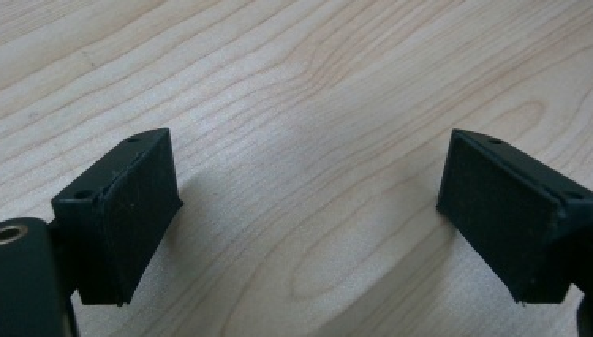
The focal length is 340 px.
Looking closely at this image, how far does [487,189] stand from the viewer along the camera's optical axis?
0.079 meters

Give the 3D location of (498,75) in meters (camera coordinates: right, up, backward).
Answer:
(0.075, 0.035, -0.129)

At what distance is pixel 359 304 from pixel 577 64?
123 millimetres

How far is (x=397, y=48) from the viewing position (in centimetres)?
13.1

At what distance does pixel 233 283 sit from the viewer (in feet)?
0.330

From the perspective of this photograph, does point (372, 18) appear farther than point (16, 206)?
Yes

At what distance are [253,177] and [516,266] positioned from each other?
0.074 metres

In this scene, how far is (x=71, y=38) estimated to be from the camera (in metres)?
0.130

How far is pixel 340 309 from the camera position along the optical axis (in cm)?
9.9

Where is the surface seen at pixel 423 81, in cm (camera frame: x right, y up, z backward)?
(4.7, 3.2, -12.7)

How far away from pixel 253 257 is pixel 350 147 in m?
0.048

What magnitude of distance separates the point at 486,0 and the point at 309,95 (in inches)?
3.42

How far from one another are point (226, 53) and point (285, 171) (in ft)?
0.173

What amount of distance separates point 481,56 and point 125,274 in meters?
0.138

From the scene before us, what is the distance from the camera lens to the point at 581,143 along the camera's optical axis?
12.0cm

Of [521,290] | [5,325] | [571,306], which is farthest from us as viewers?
[571,306]

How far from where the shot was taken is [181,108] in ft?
0.396

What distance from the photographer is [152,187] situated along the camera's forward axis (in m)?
0.081

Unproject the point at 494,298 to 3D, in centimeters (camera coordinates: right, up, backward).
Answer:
(5.8, -3.8, -10.2)

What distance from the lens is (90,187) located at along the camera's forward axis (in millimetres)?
63

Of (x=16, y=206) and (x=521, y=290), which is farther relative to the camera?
(x=16, y=206)

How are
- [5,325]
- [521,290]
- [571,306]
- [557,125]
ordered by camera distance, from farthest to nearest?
[557,125] > [571,306] > [521,290] > [5,325]

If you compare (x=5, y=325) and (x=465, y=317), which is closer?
(x=5, y=325)
